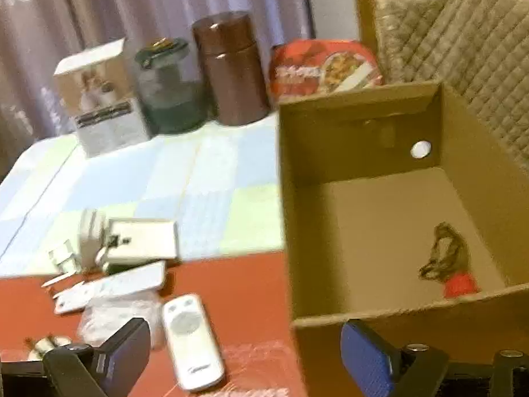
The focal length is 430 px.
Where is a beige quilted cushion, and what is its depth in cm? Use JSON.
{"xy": [481, 37], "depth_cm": 67.5}
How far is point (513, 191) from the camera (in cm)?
33.2
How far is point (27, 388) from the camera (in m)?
0.082
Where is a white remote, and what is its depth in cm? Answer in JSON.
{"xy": [190, 340], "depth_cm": 39.9}
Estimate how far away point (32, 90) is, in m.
1.653
